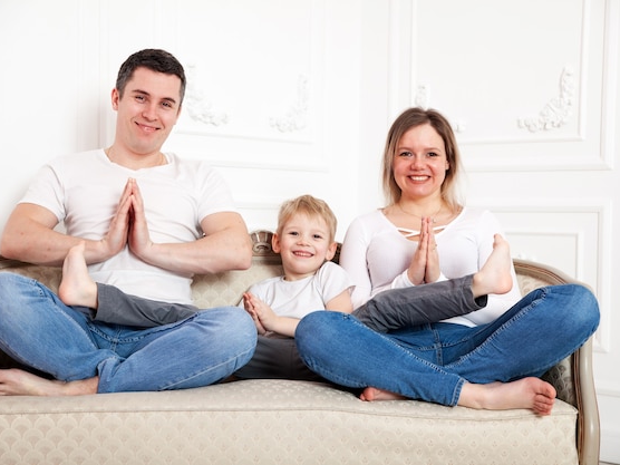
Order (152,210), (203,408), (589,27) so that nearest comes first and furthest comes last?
(203,408)
(152,210)
(589,27)

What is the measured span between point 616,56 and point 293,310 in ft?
5.04

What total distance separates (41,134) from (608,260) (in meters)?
2.09

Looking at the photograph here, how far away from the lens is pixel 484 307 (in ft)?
6.50

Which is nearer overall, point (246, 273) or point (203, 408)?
point (203, 408)

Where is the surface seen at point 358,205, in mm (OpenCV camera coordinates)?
(220, -122, 3304)

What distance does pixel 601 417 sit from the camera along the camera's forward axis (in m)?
2.72

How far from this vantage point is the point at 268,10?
119 inches

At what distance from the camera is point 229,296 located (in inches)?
95.9

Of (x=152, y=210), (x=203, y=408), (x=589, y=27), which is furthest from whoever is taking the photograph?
(x=589, y=27)

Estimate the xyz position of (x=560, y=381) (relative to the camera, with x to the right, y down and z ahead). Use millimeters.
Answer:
(662, 395, 1925)

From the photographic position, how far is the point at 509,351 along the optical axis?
184 centimetres

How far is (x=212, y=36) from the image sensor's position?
287 cm

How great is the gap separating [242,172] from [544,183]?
119 cm

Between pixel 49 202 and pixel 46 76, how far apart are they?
1.85 feet

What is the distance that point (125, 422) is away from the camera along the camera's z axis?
5.58ft

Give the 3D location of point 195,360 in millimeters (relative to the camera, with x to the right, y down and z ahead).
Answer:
(-288, 323, 1831)

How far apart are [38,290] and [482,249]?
1.29 m

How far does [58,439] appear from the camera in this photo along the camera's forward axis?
169 centimetres

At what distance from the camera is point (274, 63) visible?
10.0 ft

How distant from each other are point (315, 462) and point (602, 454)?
1.43 metres

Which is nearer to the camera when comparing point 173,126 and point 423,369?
point 423,369

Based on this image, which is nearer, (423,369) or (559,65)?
(423,369)
